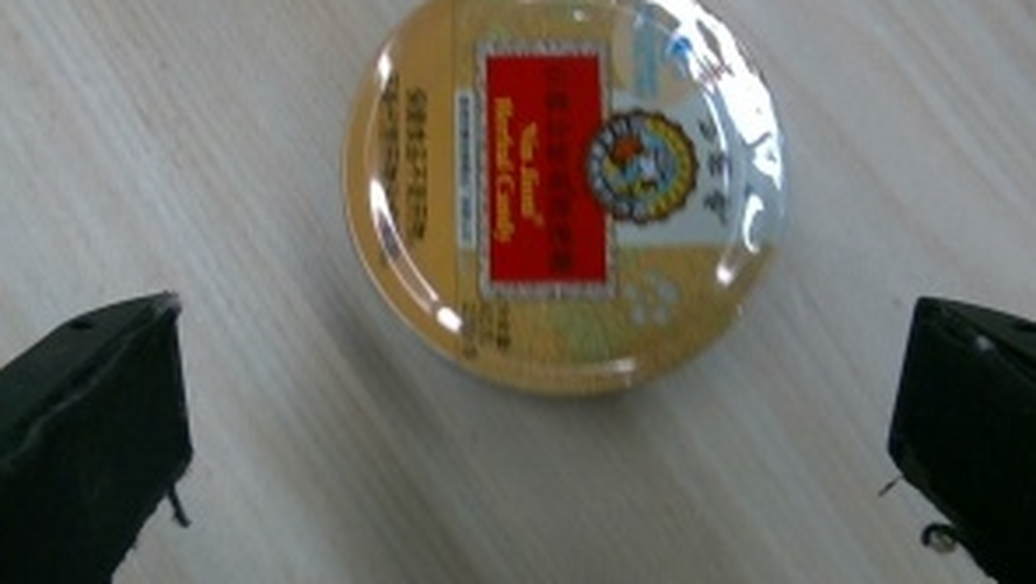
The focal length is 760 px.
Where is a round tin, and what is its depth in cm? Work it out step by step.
Position in the image: (568, 159)
Endpoints: (368, 77), (756, 271)
Span in pixels = √((756 − 368)² + (271 − 77)²) = 434 px
Real span ≈ 6.7 cm
Distance = focal length × real span ÷ span in pixels = 760 × 6.7 ÷ 434 = 11.7 cm
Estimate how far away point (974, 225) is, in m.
0.141
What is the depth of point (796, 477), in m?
0.136
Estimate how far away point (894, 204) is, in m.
0.141
